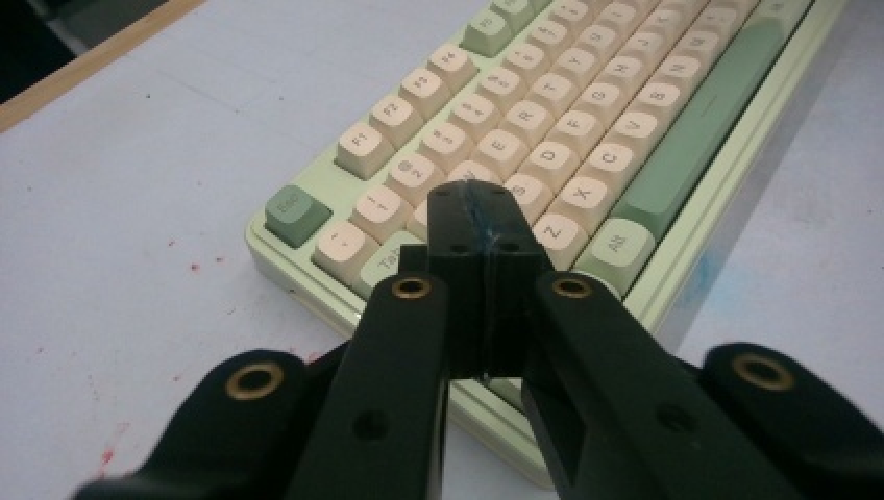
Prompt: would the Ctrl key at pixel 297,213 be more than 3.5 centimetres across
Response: No.

